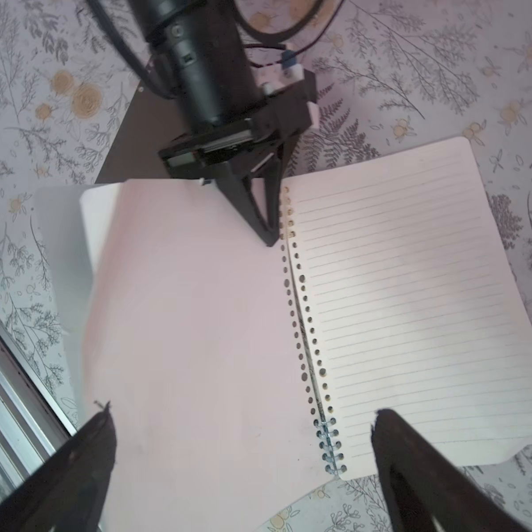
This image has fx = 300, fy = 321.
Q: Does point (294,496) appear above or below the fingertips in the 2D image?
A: Below.
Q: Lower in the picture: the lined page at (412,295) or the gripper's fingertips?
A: The gripper's fingertips.
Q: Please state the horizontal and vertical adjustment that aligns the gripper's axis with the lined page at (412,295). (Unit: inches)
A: Right by 6.1 inches, down by 2.4 inches.
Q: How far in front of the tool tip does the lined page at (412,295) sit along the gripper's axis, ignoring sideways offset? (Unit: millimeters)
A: 172 millimeters.
